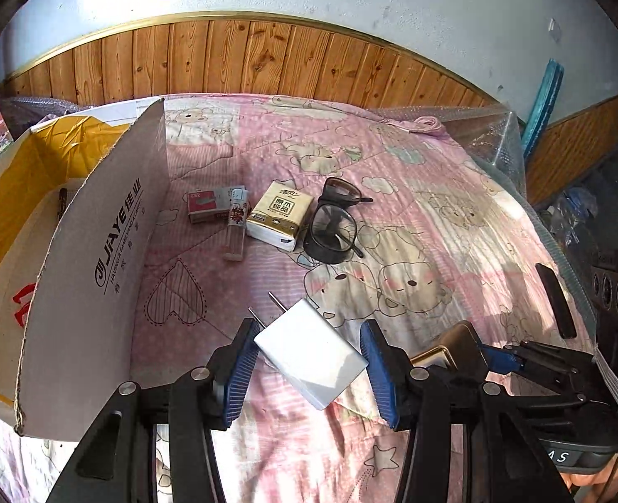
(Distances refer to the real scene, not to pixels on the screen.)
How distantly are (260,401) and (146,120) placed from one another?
0.846 feet

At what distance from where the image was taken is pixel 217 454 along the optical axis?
0.420 feet

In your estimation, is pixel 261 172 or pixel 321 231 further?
pixel 261 172

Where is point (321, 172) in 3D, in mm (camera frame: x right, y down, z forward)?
(19, -121, 377)

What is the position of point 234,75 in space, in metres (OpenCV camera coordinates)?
(-0.174, -0.413, 0.479)

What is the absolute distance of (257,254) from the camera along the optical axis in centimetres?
25.2

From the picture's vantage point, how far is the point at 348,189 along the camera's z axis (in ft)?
1.15

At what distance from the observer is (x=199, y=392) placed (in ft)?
0.21

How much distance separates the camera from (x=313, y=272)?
255 millimetres

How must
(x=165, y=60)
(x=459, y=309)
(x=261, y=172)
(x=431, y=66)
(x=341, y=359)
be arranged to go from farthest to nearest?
(x=431, y=66)
(x=165, y=60)
(x=261, y=172)
(x=459, y=309)
(x=341, y=359)

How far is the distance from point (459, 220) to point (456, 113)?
495 millimetres

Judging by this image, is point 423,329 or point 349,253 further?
point 349,253

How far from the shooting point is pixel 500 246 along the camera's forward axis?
38.0cm

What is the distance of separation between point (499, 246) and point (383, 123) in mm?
450

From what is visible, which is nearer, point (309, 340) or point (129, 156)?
point (309, 340)

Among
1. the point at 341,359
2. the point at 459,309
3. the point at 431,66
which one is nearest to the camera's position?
the point at 341,359

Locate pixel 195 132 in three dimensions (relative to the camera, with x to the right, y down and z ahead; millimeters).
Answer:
(-200, -211, 387)

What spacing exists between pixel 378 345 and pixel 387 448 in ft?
0.45

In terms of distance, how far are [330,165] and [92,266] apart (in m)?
0.36

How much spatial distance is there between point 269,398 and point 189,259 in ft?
0.49

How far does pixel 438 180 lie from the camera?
1.546 ft

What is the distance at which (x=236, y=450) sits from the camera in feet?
0.44

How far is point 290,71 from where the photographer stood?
19.74 inches
